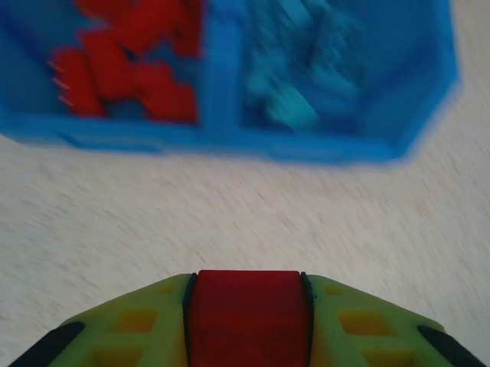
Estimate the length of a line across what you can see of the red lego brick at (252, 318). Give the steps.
Real size ≈ 3.0 cm
Edge pixels: (188, 318), (308, 318)
Apparent size = 308 - 188 = 120 px
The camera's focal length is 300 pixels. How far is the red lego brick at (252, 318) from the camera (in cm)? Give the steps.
Distance from the camera = focal length · real size / apparent size = 300 · 3.0 / 120 = 7.5 cm
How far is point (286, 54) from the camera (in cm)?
26.9
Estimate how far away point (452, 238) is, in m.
0.289
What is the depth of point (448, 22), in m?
0.196
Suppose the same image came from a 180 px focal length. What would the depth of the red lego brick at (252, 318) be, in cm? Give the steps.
Distance from the camera = focal length · real size / apparent size = 180 · 3.0 / 120 = 4.5 cm
